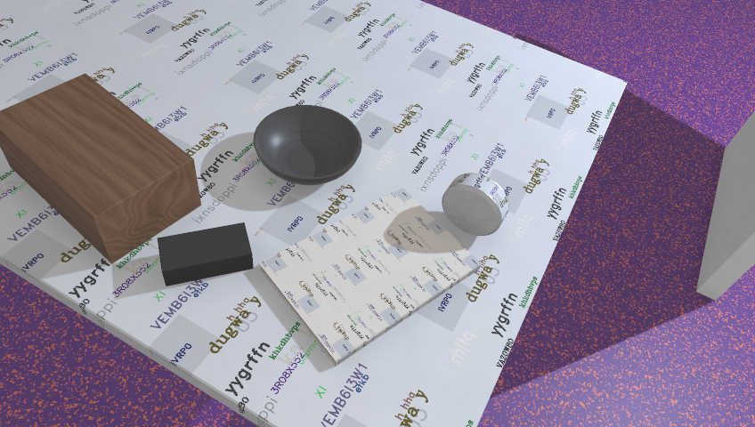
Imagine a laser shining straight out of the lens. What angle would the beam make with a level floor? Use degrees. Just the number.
49
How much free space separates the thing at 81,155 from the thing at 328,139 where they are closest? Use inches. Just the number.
3.5
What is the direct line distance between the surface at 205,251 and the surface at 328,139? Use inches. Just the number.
10.8
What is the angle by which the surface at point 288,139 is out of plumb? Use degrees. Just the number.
57
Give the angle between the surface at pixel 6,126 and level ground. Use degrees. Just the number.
0
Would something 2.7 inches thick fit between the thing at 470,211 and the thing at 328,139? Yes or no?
Yes
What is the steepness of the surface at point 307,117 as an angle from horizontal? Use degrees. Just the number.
59
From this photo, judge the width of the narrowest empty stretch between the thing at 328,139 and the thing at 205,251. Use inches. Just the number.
3.4
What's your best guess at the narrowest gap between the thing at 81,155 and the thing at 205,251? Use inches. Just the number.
1.1
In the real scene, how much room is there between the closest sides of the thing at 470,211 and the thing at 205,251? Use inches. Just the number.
10.2
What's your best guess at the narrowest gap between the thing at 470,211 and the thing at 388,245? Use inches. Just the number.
0.6
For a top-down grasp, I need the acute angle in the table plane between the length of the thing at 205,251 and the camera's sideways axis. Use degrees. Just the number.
19
